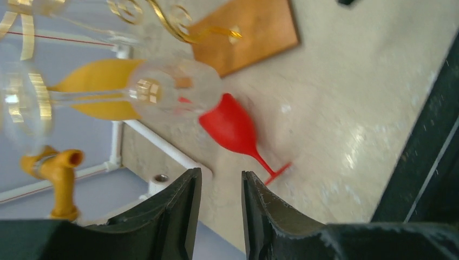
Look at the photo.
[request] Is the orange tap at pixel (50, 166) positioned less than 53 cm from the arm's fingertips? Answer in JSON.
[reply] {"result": true}
